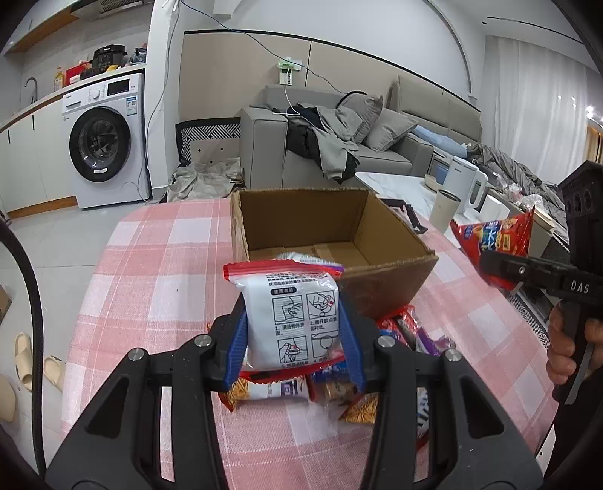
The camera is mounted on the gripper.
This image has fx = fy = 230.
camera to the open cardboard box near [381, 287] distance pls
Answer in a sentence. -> The estimated depth of the open cardboard box near [381, 287] from the camera is 0.22 meters.
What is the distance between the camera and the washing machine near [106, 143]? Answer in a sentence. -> The washing machine near [106, 143] sits 1.07 meters from the camera.
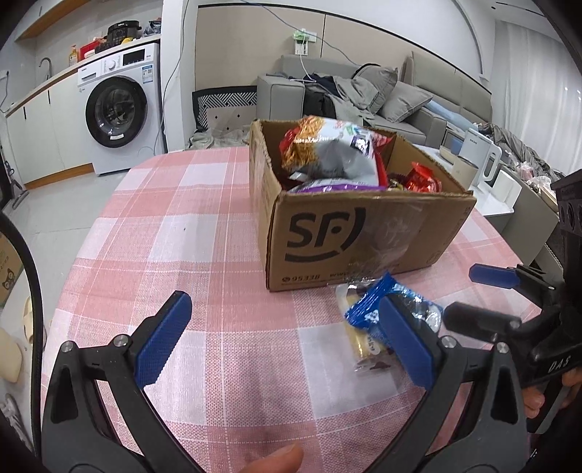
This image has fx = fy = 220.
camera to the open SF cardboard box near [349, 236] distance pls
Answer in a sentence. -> The estimated depth of the open SF cardboard box near [349, 236] from the camera is 0.16 meters.
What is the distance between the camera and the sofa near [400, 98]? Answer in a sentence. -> The sofa near [400, 98] sits 1.51 meters from the camera.
